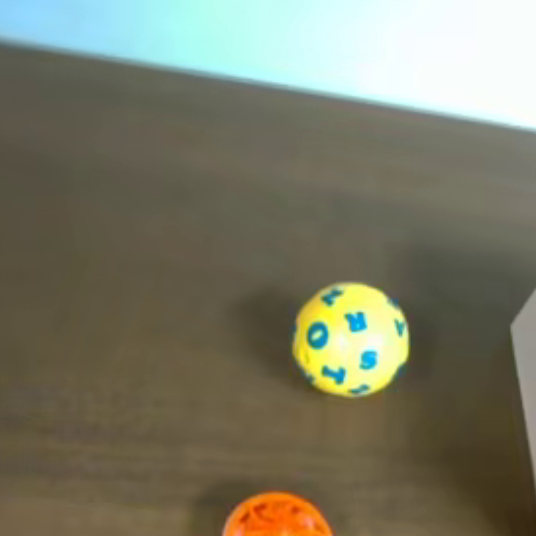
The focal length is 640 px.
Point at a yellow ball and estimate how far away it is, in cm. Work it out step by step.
Position in the image: (352, 336)
Endpoints: (295, 339), (407, 339)
Span in the image = 407 − 295 = 112 px
Real span ≈ 6.0 cm
Distance = focal length × real span / span in the image = 640 × 6.0 / 112 = 34.3 cm
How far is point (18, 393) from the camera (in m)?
0.346
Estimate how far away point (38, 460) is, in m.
0.324
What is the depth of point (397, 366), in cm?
34.7
